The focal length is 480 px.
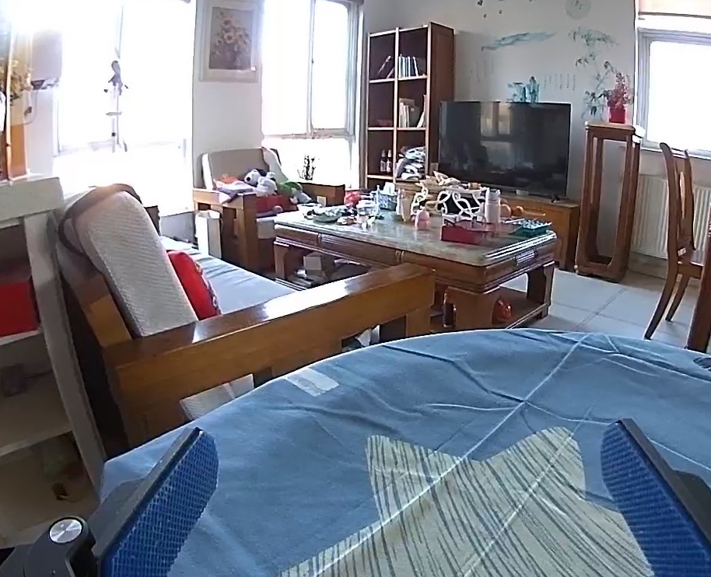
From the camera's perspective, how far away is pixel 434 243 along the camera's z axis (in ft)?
6.858

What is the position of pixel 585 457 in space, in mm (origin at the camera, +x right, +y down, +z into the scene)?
(154, 116, 286)

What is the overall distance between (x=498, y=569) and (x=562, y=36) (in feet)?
13.885

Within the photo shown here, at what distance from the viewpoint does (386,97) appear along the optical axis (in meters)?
4.449

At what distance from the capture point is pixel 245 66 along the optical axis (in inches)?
141.76

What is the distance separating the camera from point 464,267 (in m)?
1.883

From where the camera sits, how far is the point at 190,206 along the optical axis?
3502 mm

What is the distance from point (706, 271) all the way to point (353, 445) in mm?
2082

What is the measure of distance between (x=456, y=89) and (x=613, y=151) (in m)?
1.727

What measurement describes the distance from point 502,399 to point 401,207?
2.302 metres

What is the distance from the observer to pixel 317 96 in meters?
4.228

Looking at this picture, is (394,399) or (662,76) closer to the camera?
(394,399)

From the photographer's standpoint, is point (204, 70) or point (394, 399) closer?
point (394, 399)

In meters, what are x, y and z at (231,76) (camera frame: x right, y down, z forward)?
(-1.034, -1.699, 3.536)

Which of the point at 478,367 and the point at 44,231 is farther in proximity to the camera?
the point at 44,231

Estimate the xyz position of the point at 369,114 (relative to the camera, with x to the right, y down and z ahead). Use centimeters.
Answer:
(11.8, -174.4, 461.7)

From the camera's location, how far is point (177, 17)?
3089 millimetres

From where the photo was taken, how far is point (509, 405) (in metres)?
0.355

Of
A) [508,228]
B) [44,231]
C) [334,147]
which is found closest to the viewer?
[44,231]

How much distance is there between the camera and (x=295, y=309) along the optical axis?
3.291ft

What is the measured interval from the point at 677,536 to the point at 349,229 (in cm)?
234.6

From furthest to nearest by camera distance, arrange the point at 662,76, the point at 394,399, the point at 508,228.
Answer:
the point at 662,76 → the point at 508,228 → the point at 394,399

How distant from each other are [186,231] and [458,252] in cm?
226.5
